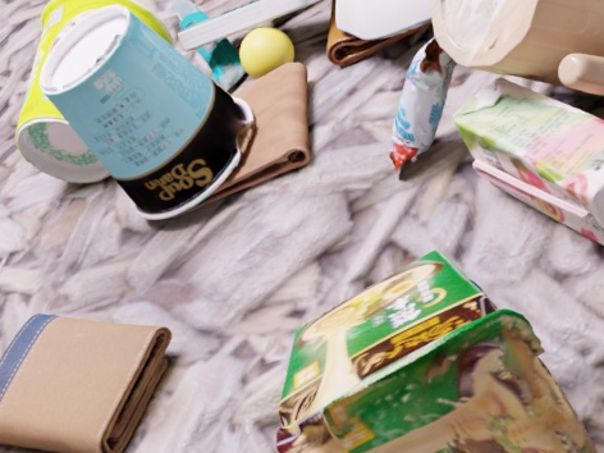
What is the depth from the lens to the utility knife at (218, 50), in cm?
97.3
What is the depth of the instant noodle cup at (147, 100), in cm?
79.7
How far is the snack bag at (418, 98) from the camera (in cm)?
69.1
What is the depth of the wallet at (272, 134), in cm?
82.7
